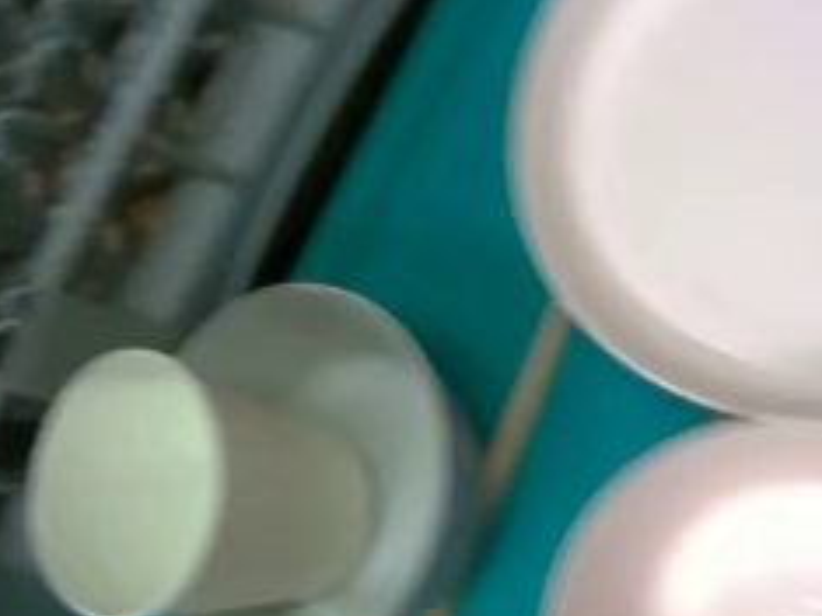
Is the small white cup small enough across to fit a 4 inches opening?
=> Yes.
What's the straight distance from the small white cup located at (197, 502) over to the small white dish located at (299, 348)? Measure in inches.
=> 3.0 inches.
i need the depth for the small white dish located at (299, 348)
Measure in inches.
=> 14.2 inches.
